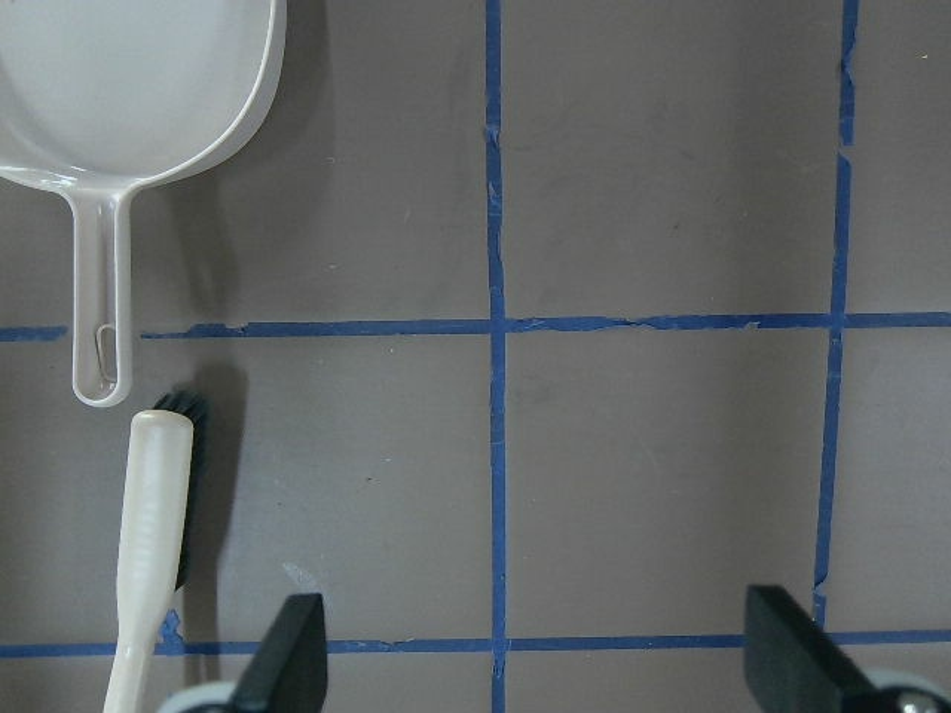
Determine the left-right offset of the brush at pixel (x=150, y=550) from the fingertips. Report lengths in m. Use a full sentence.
To line the gripper up with the brush at pixel (x=150, y=550), it needs to move 0.226 m left.
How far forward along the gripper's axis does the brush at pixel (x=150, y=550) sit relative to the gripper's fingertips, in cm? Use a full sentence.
Along where the gripper points, the separation between its tips and the brush at pixel (x=150, y=550) is 27.9 cm.
